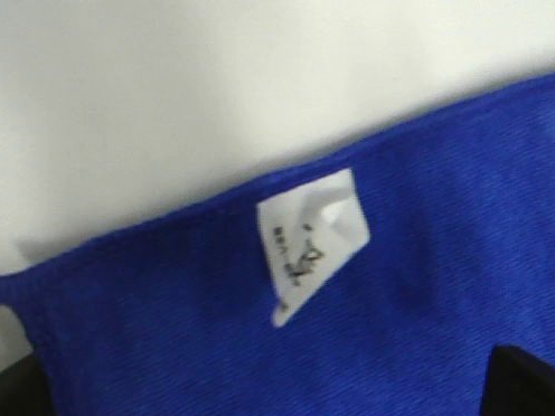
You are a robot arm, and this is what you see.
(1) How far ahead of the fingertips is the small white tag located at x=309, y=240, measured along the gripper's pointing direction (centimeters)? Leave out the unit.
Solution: 1.0
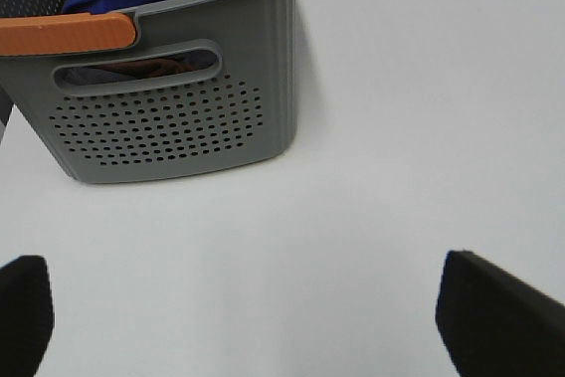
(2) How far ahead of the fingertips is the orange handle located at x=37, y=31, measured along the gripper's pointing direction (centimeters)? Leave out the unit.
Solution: 21.8
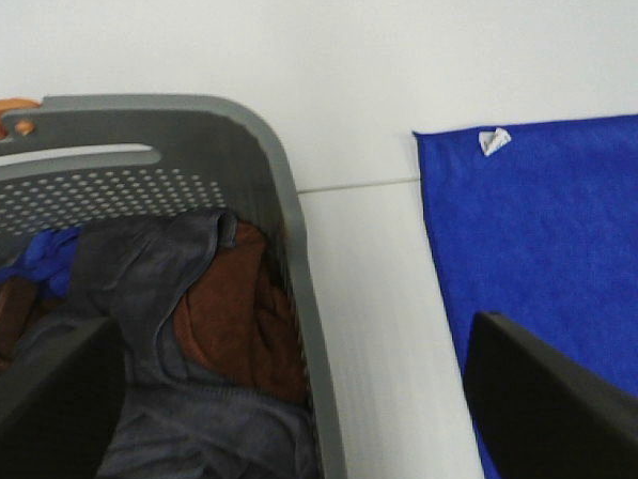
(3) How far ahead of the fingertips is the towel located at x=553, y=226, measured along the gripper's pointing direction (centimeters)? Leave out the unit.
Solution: 30.0
